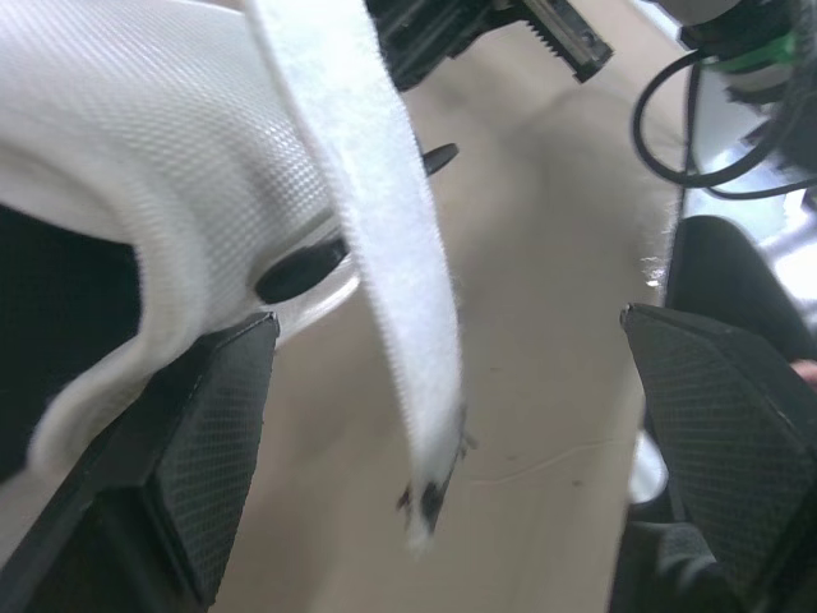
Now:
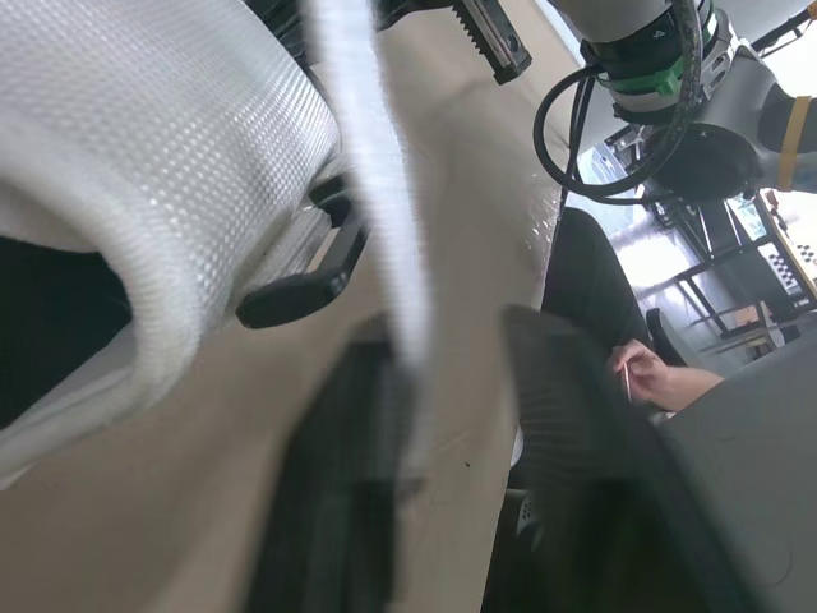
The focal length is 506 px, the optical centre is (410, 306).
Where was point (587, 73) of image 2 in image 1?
[690, 60]
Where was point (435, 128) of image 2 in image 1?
[526, 142]
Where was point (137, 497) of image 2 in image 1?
hidden
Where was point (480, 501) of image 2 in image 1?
[593, 524]
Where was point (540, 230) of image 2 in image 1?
[654, 234]
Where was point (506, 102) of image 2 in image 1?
[605, 108]
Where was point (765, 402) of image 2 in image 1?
out of view
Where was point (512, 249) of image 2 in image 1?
[621, 256]
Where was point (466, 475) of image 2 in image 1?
[574, 495]
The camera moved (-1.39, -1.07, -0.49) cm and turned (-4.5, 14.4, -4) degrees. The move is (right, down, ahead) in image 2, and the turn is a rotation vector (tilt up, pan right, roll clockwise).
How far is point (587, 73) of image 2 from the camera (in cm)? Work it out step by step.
Match in image 1: (690, 60)
Lens distortion: small
Corrected for the turn = (690, 60) rotated by (4.5, -14.4, 4) degrees = (565, 52)
Disparity in x = 565 - 587 = -22 px
Pixels from centre = 565 - 410 = 155 px
Depth = (focal length × move right - pixels from centre × move ahead) / disparity = (506 × (-1.39) - 155 × (-0.49)) / (-22) = (-703.34 - (-75.95)) / (-22) = -627.39 / (-22) = 28.5 cm
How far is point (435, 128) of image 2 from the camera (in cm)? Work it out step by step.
Match in image 1: (526, 142)
Lens distortion: small
Corrected for the turn = (526, 142) rotated by (4.5, -14.4, 4) degrees = (411, 106)
Disparity in x = 411 - 435 = -24 px
Pixels from centre = 411 - 410 = 1 px
Depth = (focal length × move right - pixels from centre × move ahead) / disparity = (506 × (-1.39) - 1 × (-0.49)) / (-24) = (-703.34 - (-0.49)) / (-24) = -702.85 / (-24) = 29.3 cm
